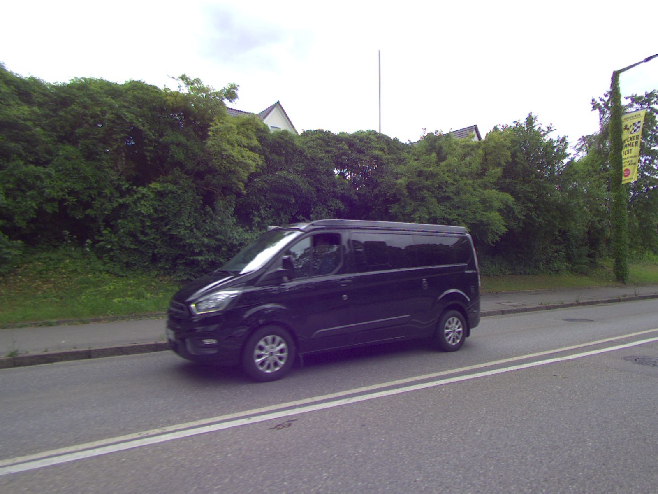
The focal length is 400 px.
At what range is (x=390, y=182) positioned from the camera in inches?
559

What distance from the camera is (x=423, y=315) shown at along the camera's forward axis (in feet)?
21.1

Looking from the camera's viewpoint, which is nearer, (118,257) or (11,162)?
(11,162)

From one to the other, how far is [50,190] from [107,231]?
1.63 m

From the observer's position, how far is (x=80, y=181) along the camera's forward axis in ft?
32.7

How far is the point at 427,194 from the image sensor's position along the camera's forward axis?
14693 millimetres

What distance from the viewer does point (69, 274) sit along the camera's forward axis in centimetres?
998

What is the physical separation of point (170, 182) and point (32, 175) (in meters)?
3.13

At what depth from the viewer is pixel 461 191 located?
14.1 meters

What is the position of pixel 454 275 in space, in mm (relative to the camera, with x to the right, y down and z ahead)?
(2091, 459, 6772)

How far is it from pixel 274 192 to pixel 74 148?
17.8 feet

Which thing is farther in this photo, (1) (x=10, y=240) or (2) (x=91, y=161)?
(2) (x=91, y=161)

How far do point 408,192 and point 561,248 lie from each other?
1254 centimetres

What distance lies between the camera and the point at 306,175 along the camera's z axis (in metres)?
14.0

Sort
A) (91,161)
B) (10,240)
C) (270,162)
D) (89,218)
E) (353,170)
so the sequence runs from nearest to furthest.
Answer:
(10,240) → (91,161) → (89,218) → (270,162) → (353,170)

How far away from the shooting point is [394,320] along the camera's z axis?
6031 millimetres

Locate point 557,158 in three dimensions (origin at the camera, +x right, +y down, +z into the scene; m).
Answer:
(10.38, -3.83, 18.43)

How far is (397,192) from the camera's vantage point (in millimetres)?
14269

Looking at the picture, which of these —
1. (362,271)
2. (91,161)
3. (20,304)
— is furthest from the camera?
(91,161)

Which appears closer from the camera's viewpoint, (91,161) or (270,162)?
(91,161)

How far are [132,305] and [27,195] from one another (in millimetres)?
3652

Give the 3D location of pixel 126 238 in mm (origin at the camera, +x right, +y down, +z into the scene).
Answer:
(-5404, -216, 10772)

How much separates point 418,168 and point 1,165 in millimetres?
12991
